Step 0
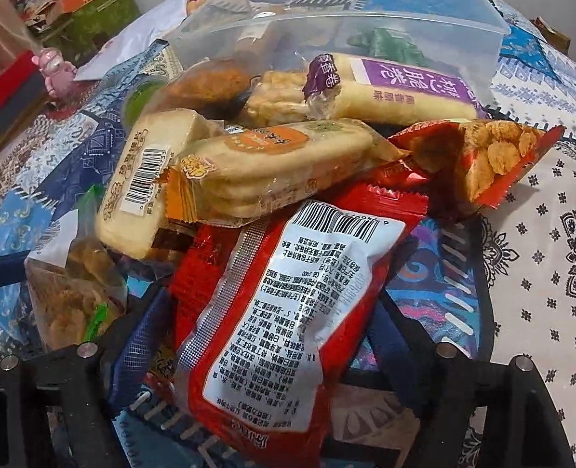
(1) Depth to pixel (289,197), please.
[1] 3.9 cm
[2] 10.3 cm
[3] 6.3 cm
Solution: 2
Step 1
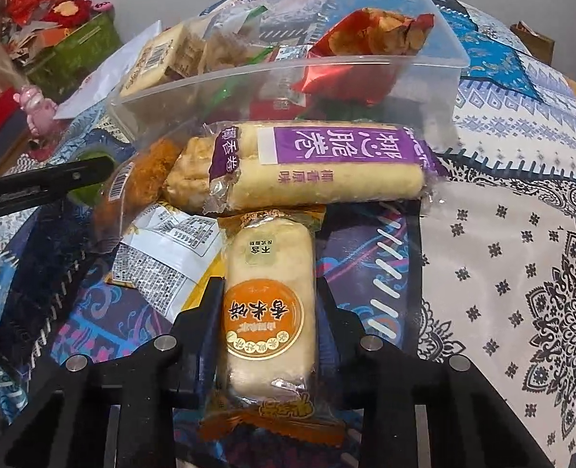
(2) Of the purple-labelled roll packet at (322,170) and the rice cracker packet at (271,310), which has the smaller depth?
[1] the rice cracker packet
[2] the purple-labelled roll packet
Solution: 1
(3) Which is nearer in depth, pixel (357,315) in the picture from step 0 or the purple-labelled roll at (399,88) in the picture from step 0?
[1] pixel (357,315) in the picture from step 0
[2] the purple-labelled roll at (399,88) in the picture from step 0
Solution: 1
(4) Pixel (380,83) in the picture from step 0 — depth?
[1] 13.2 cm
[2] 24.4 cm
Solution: 1
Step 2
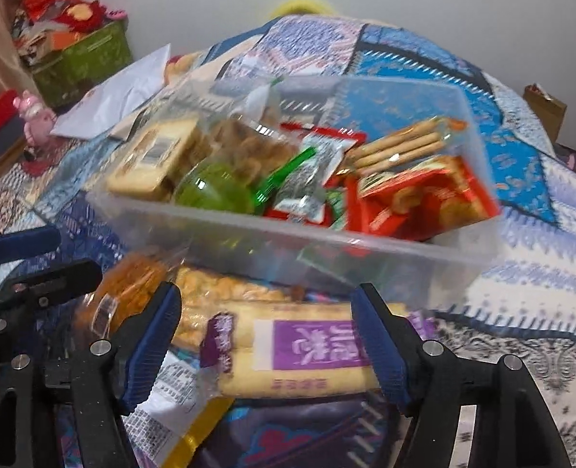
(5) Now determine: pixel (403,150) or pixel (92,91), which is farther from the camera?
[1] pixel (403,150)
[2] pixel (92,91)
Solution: 2
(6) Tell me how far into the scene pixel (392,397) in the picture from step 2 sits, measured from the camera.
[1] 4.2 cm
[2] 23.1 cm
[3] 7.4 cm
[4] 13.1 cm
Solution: 3
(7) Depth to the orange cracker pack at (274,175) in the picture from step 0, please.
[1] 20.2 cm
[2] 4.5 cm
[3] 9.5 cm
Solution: 3
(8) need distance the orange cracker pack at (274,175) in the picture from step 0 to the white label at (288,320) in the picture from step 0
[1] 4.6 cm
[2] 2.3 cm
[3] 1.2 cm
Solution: 1
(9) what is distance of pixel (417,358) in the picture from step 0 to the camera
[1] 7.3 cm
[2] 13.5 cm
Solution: 1
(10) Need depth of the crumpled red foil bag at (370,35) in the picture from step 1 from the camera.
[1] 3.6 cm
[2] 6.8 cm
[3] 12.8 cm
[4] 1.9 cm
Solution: 3
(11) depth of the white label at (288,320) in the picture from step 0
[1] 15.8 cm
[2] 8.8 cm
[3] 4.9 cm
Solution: 2
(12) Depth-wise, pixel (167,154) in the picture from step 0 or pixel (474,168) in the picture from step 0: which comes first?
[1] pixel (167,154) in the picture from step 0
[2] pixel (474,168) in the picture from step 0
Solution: 2
